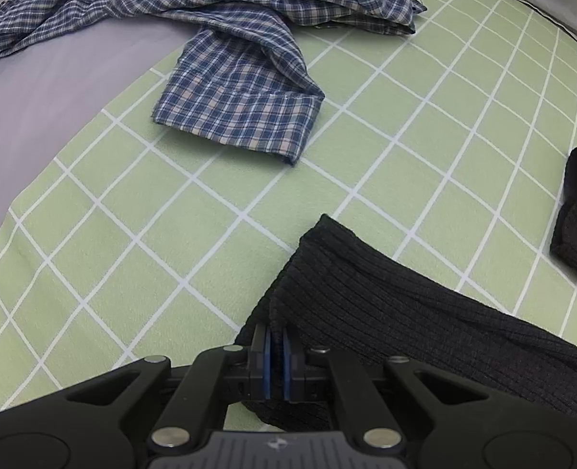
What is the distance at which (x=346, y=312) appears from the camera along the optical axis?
0.17 m

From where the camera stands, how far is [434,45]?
245mm

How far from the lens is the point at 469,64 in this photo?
0.789 ft

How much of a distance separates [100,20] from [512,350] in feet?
1.39

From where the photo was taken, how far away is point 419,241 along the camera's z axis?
18.8 cm

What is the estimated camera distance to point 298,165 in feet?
0.67

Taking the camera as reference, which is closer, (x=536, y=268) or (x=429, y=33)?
(x=536, y=268)

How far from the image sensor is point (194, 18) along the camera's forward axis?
0.23 meters

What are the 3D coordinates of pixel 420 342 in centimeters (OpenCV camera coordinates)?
(6.5, 5.2, 16.0)

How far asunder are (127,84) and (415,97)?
209mm

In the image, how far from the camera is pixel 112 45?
0.25 meters

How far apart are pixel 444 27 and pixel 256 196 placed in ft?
0.77

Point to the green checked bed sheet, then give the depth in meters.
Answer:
[162, 245], 0.187 meters

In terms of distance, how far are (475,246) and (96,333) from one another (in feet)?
0.72

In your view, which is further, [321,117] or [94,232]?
[321,117]

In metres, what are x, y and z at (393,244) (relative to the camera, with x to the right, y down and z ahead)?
(0.057, 0.005, 0.187)

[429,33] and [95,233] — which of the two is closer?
[95,233]

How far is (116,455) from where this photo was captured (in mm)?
49

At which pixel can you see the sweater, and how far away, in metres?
[445, 331], 0.162 metres
